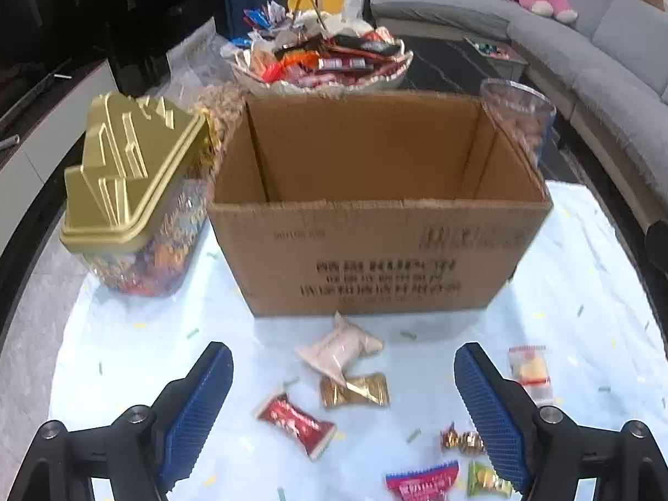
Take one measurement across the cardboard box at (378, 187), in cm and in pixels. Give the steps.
Real size ≈ 20.4 cm
Edges: (376, 91), (382, 314)
Size in the image = √((382 - 376)² + (314 - 91)²) = 223 px
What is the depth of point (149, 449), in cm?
6.1
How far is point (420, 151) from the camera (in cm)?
33.0
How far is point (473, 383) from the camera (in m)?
0.096
